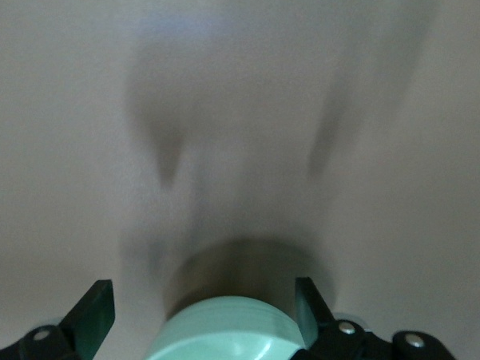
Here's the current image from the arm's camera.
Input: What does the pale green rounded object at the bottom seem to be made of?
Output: It seems to be made of smooth, shiny plastic or a glazed material.
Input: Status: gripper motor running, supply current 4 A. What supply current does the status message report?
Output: The status message reports a supply current of 4 A.
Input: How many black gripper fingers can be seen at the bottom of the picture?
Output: Two gripper fingers.
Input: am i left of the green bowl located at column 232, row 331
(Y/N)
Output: Y.
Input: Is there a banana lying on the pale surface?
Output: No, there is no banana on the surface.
